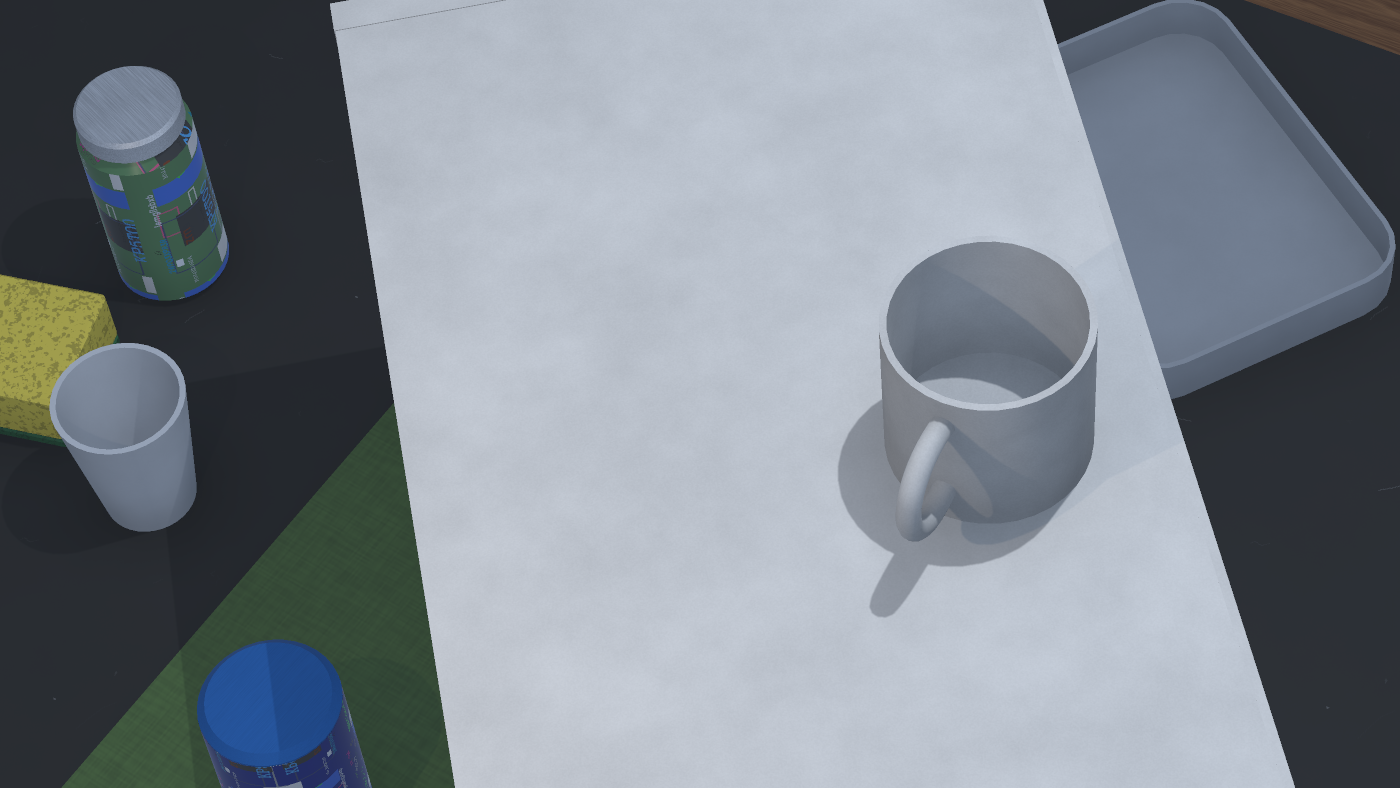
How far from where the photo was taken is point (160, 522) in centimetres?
179.7

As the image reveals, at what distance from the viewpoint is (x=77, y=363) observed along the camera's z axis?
1.763m

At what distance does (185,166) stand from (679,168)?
391 millimetres

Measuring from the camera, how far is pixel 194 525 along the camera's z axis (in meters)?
1.803

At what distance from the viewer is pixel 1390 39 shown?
3005 millimetres

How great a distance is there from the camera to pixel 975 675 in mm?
1360

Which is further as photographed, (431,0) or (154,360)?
(154,360)

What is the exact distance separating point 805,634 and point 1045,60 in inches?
12.09

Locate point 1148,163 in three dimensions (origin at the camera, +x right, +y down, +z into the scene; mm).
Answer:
(239, -123, 1893)

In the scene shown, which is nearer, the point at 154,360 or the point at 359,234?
the point at 154,360

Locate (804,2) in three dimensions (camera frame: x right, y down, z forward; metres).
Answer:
(0.046, -0.173, 1.567)

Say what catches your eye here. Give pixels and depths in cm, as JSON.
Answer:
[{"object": "tray", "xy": [1221, 194], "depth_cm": 187.7}, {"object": "mug", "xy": [986, 353], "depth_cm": 144.3}]

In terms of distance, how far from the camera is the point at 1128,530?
4.571ft

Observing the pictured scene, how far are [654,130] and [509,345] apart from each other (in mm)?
127

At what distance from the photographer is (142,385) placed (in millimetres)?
1786

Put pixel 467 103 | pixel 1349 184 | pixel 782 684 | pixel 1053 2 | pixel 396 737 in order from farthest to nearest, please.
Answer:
1. pixel 1053 2
2. pixel 1349 184
3. pixel 396 737
4. pixel 467 103
5. pixel 782 684

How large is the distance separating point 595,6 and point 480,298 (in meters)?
0.166

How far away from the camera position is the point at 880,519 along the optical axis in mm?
1404
